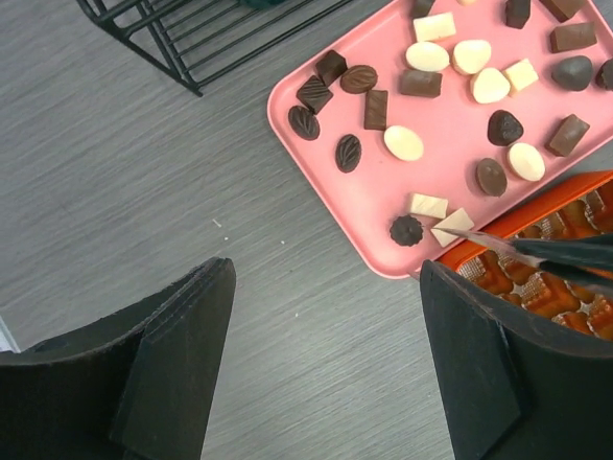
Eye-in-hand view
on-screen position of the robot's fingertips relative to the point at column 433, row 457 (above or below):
Above
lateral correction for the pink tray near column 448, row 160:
Right
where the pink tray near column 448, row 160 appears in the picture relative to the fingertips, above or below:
Above
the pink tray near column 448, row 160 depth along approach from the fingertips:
8.2in
